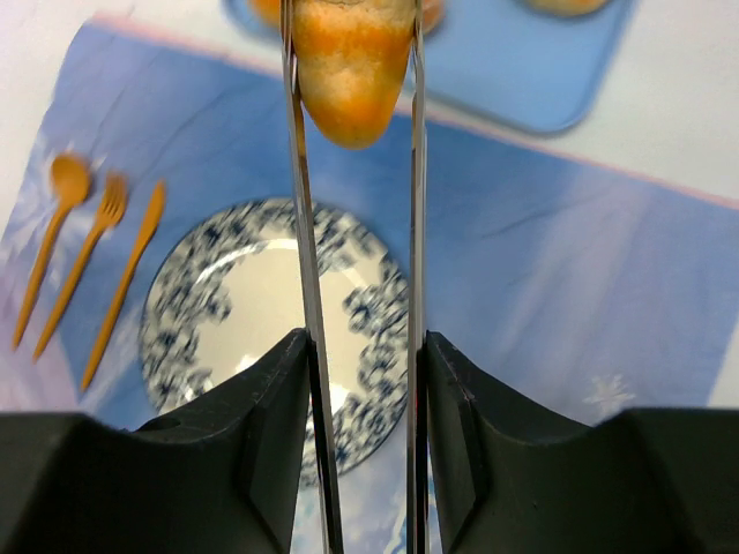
What distance separates point (516, 319) from the camera?
about 333 mm
Does point (72, 152) sit beyond the 300 mm mark from the camera? (yes/no)
yes
Report the depth value at point (261, 128).
about 369 mm
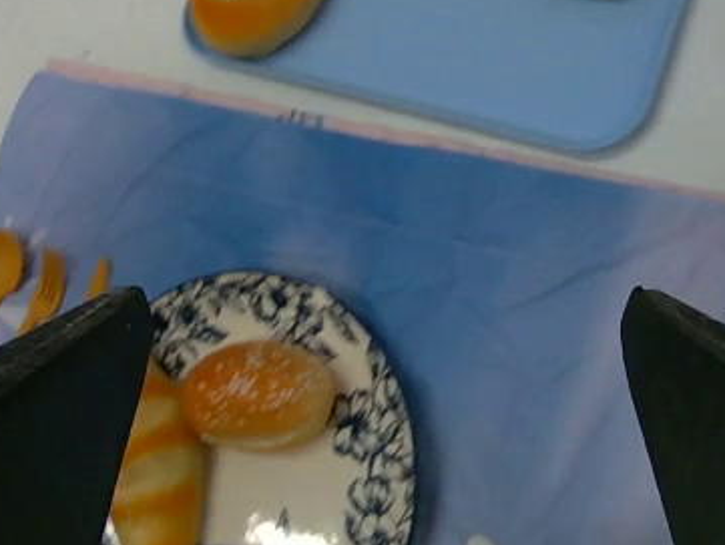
What distance separates point (360, 145) from the camera?
about 455 mm
Does point (191, 467) sit beyond the 300 mm mark from the camera? (yes/no)
yes
Report the depth value at point (137, 194).
about 512 mm
